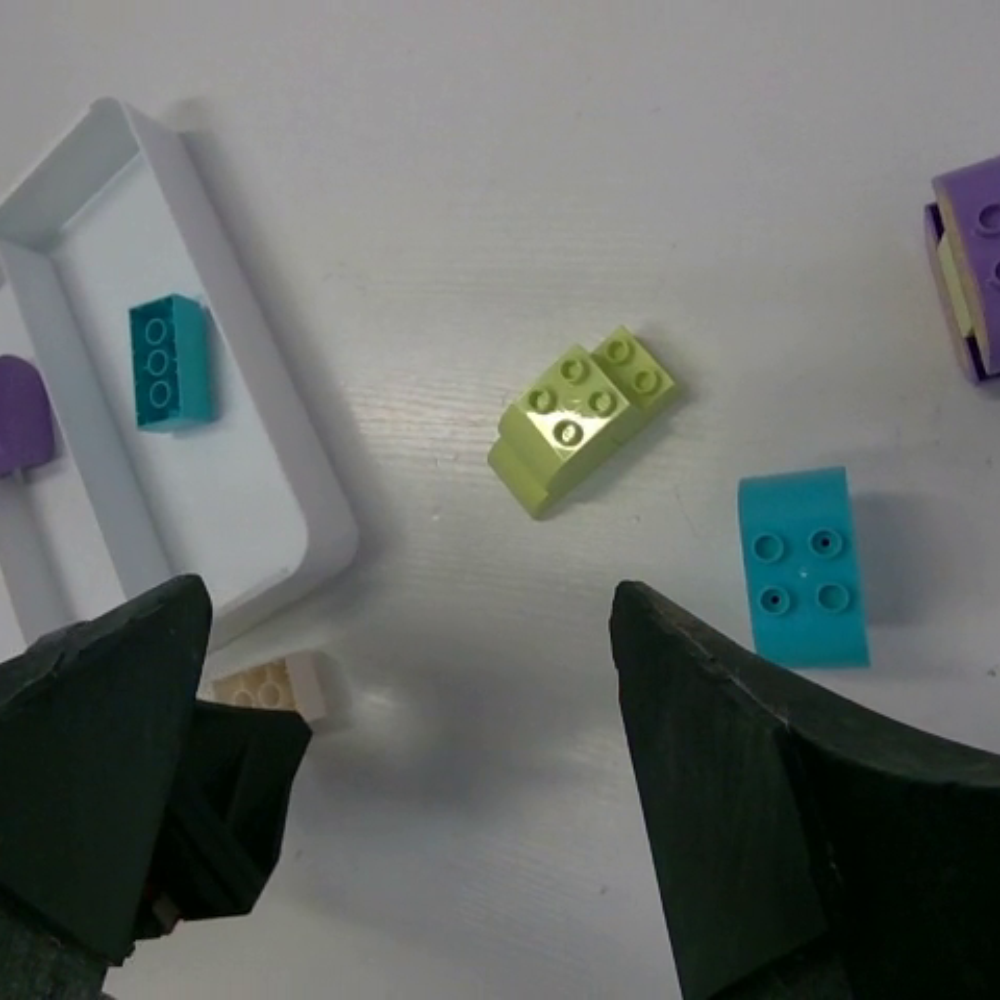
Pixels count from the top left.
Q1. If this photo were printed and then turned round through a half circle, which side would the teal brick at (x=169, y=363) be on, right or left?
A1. Right

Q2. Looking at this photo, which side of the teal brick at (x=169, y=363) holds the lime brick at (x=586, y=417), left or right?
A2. Right

